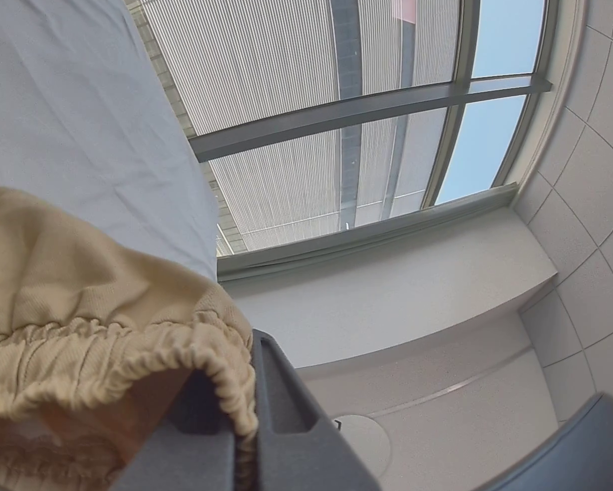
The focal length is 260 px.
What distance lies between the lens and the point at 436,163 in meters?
1.86

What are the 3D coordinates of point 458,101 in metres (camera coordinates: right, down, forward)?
(0.962, -0.794, 1.353)

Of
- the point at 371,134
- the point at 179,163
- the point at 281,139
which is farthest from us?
the point at 371,134

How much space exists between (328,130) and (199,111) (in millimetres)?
683

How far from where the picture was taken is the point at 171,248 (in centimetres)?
74.6

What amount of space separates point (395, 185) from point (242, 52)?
4.623ft

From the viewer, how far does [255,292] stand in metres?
1.97

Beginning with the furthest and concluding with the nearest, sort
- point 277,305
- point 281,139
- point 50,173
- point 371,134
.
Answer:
1. point 277,305
2. point 371,134
3. point 281,139
4. point 50,173

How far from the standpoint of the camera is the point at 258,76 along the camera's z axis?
3.519 feet

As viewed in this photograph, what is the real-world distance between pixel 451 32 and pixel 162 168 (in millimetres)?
1679

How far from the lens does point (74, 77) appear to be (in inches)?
12.71

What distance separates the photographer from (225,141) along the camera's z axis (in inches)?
47.72

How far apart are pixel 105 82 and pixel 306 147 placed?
3.585 ft

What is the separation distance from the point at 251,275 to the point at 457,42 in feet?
6.82

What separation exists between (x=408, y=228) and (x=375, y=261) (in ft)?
1.21

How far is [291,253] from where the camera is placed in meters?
1.93

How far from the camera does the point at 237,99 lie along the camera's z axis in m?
1.14

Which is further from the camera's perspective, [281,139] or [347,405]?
[347,405]

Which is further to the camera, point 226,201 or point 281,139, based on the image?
point 226,201

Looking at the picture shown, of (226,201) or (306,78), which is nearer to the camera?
(306,78)

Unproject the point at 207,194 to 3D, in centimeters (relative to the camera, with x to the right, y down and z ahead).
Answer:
(-51.7, -26.6, 128.2)

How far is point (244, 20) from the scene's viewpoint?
0.83 meters

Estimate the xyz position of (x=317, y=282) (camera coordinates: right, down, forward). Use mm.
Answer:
(84, 276, 2003)
